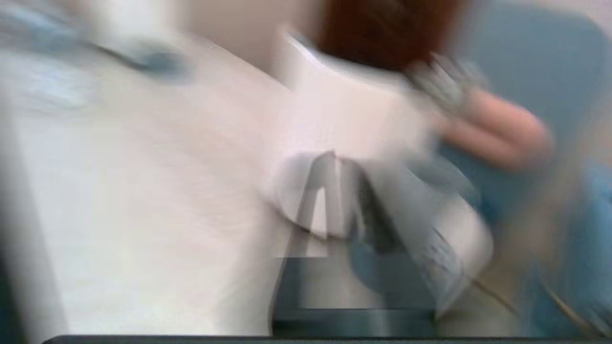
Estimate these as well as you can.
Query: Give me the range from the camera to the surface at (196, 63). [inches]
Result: The depth is 38.0 in.
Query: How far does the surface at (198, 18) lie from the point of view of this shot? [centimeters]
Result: Approximately 114.2 cm.
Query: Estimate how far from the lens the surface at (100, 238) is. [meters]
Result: Its depth is about 0.383 m.
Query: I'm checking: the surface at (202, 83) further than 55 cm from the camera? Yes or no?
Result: Yes.
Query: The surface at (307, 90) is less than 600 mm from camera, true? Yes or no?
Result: Yes.
